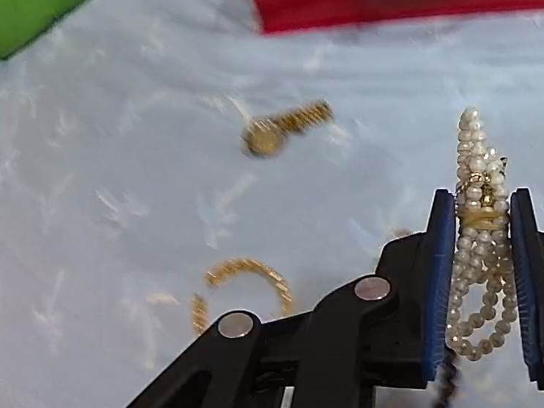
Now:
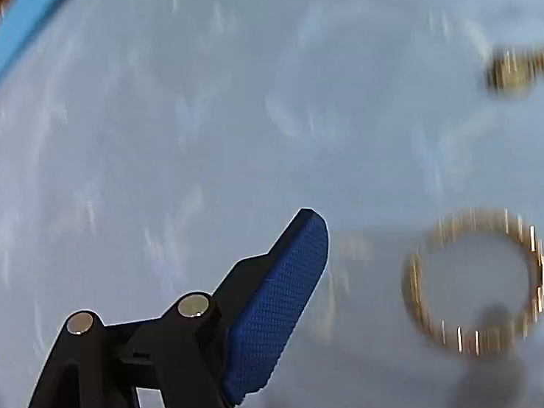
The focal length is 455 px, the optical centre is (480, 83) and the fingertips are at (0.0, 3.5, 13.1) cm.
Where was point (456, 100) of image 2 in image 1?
[225, 165]
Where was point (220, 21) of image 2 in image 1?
[65, 121]
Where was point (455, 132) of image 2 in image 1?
[225, 192]
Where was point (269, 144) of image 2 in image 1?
[101, 222]
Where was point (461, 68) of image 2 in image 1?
[230, 137]
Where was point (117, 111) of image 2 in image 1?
[1, 212]
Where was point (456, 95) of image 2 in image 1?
[226, 161]
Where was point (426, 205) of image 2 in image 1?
[206, 254]
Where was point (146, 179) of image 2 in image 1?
[28, 265]
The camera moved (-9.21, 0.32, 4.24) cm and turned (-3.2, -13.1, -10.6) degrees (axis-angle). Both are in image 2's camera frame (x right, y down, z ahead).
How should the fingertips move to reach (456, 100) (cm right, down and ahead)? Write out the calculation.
Match in image 1: (225, 165)
Lens distortion: too large to triangulate
Estimated depth ≈ 24.3 cm
Right of the camera = (x - centre x) · depth / focal length = (456 - 480) · 24.3 / 455 = -1.3 cm
Down from the camera = (y - centre y) · depth / focal length = (100 - 83) · 24.3 / 455 = 0.9 cm
From the fingertips = (right, down, depth) - fingertips = (-1.3, 0.9, 24.3) - (0.0, 3.5, 13.1) = (-1.3, -2.6, 11.2) cm
If I closed now, would that point be between the fingertips? no
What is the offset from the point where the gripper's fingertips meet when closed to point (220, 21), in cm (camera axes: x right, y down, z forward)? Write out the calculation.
Match in image 1: (65, 121)
Lens distortion: too large to triangulate
Estimated depth ≈ 29.1 cm
Right of the camera ≈ -19.0 cm
Down from the camera ≈ -4.5 cm
From the fingertips = (right, down, depth) - fingertips = (-19.0, -4.5, 29.1) - (0.0, 3.5, 13.1) = (-19.0, -8.0, 16.0) cm
If I closed now, would that point be between the fingertips? no
